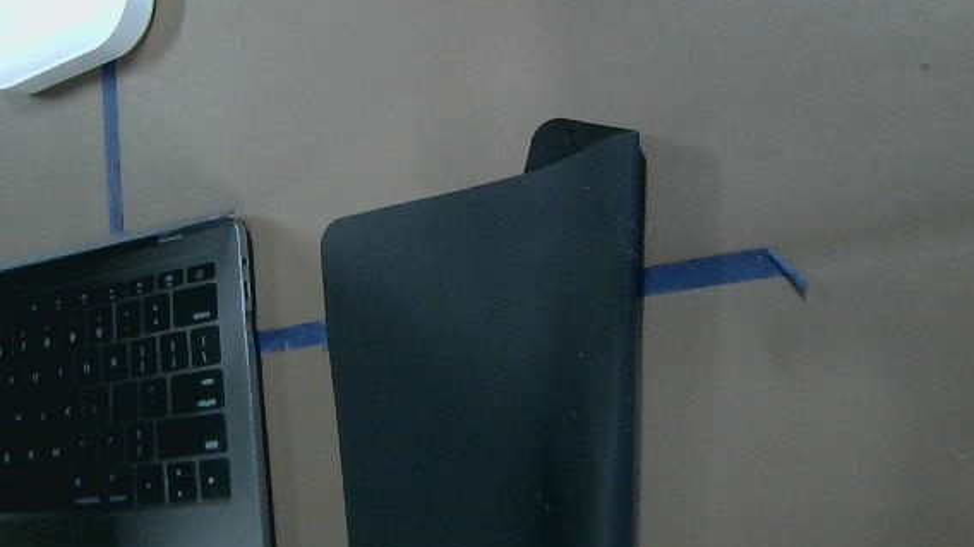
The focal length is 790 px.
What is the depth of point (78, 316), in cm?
38.1
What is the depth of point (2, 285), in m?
0.41
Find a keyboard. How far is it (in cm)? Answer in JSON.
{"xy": [112, 383], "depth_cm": 36.7}
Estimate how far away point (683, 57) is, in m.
0.28
